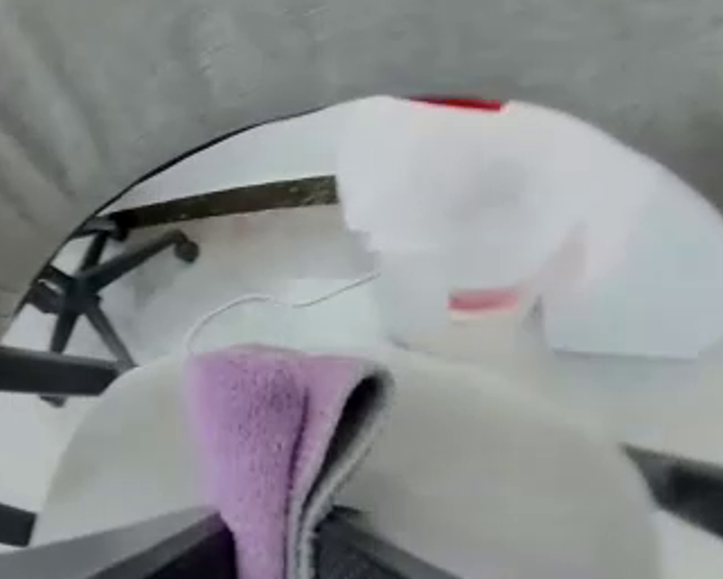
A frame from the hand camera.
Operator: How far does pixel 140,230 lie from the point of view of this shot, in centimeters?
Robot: 102.9 centimeters
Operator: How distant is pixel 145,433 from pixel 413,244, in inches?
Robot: 12.0 inches
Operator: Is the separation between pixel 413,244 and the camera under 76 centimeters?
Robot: yes
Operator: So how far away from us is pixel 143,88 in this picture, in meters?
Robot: 0.134 meters
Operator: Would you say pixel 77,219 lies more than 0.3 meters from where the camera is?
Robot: no
